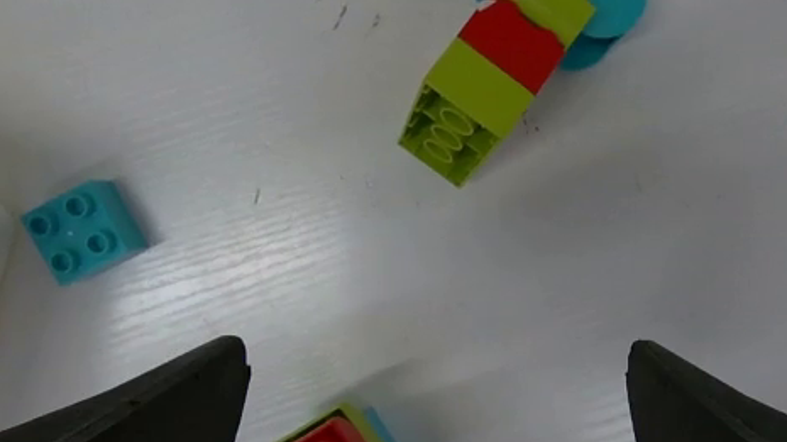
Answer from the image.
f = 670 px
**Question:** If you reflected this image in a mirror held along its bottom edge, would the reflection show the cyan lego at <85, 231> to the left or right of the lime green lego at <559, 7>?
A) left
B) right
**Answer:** A

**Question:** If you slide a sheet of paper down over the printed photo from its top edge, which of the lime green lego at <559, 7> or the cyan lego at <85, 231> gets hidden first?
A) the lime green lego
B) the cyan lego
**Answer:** A

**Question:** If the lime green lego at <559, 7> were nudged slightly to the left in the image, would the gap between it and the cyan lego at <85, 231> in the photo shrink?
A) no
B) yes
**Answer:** B

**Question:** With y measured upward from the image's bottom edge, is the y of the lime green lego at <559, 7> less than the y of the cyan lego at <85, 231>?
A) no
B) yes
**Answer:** A

